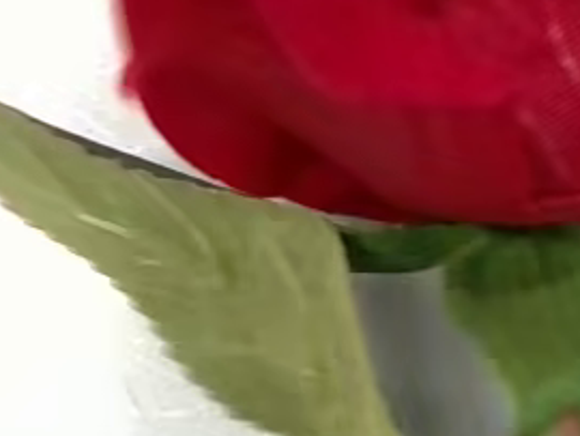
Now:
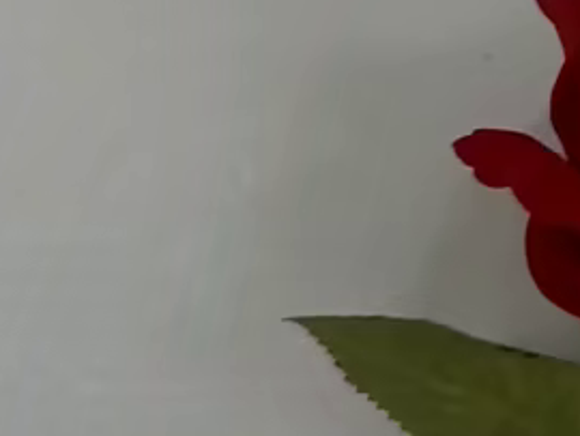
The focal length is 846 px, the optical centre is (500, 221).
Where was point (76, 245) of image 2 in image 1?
out of view
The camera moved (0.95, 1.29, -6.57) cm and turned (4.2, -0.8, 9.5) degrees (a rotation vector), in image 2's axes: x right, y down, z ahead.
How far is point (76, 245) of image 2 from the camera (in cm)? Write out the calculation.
Same point in image 1: out of view, so can't triangulate
Depth: about 17.4 cm
